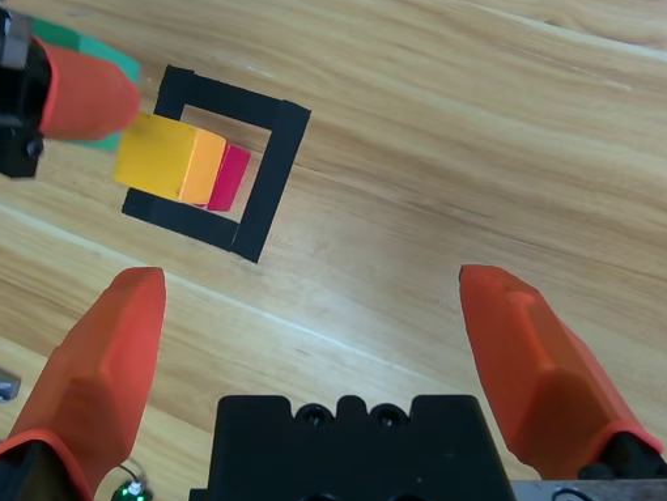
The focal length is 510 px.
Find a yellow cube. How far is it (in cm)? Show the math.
Pixel: (169, 158)
Opposite edges: (157, 195), (179, 121)
Size in the image = sqrt((179 - 157)^2 + (195 - 121)^2) = 77 px
True size: about 3.8 cm
Distance = focal length * true size / size in the image = 510 * 3.8 / 77 = 25.2 cm
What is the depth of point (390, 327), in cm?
31.6
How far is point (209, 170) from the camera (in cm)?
28.0
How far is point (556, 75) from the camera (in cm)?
29.1
